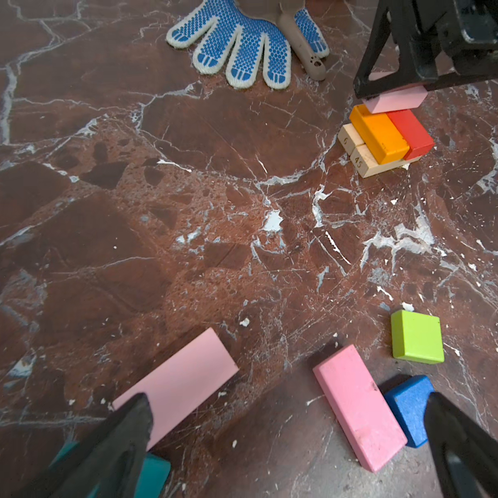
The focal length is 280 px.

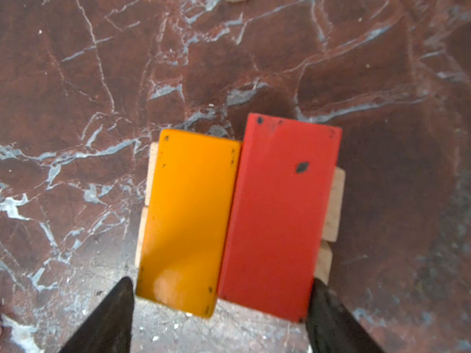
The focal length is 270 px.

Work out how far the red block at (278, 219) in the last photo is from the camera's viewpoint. Approx. 0.086 meters
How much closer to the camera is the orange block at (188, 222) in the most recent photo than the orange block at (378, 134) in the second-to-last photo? 0.159 meters
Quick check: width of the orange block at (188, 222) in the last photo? Approx. 0.030 meters
